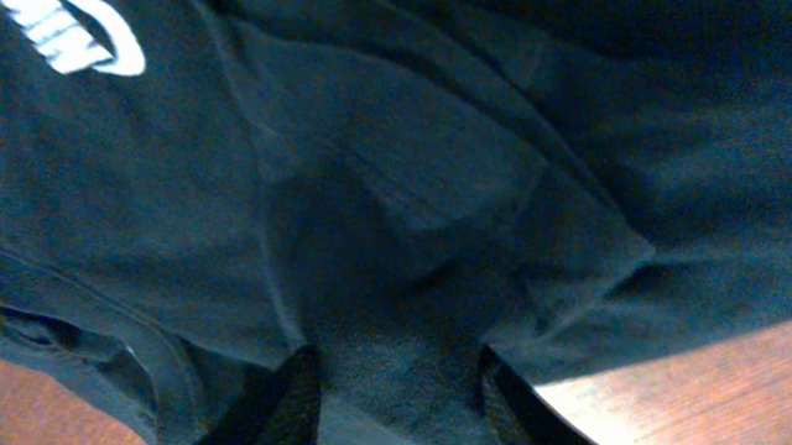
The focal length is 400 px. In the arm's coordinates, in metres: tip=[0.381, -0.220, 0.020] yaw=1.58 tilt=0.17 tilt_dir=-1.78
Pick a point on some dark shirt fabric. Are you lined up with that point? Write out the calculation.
Dark shirt fabric: pixel (408, 249)
Where the gripper would land: (398, 346)
Gap right in the picture ≈ 0.000 m
Gap up in the picture ≈ 0.021 m
Picture right, in the arm's axes = (cos(yaw), sin(yaw)) = (cos(1.58), sin(1.58)) = (-0.009, 1.000)
Picture up, in the arm's axes = (-sin(yaw), cos(yaw)) = (-1.000, -0.009)
Move = gap right × picture right + gap up × picture up = 0.000 × (-0.009, 1.000) + 0.021 × (-1.000, -0.009) = (-0.021, 0.000) m
Target = tip + move = (0.381, -0.220) + (-0.021, 0.000) = (0.360, -0.220) m
Length of the move = √((-0.021)² + 0.000²) = 0.021 m
Lined up (within 0.02 m)? 0.021 ≥ 0.02, so no
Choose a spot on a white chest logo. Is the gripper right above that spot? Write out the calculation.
White chest logo: pixel (87, 38)
Where the gripper would land: (398, 346)
Gap right in the picture ≈ -0.077 m
Gap up in the picture ≈ 0.071 m
Picture right, in the arm's axes = (cos(yaw), sin(yaw)) = (cos(1.58), sin(1.58)) = (-0.009, 1.000)
Picture up, in the arm's axes = (-sin(yaw), cos(yaw)) = (-1.000, -0.009)
Move = gap right × picture right + gap up × picture up = -0.077 × (-0.009, 1.000) + 0.071 × (-1.000, -0.009) = (-0.070, -0.078) m
Target = tip + move = (0.381, -0.220) + (-0.070, -0.078) = (0.311, -0.298) m
Length of the move = √((-0.070)² + (-0.078)²) = 0.105 m
Lined up (within 0.02 m)? 0.105 ≥ 0.02, so no
